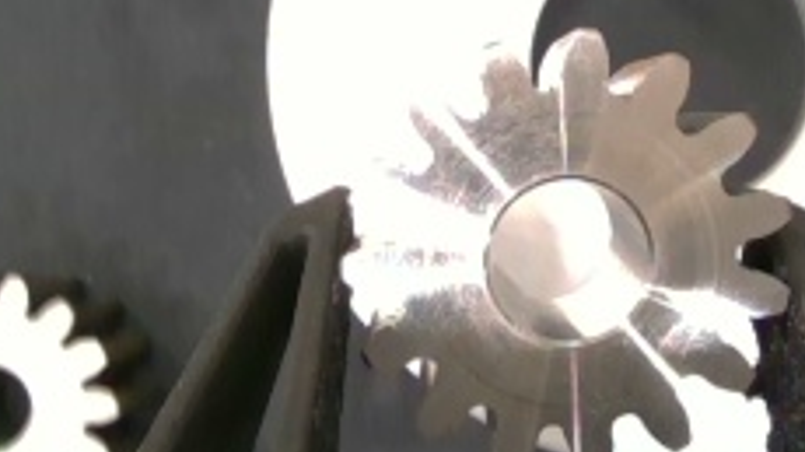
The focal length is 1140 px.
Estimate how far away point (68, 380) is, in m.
0.177
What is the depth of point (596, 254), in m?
0.106
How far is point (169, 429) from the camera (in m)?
0.088
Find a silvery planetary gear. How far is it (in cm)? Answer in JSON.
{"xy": [547, 282], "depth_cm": 10.7}
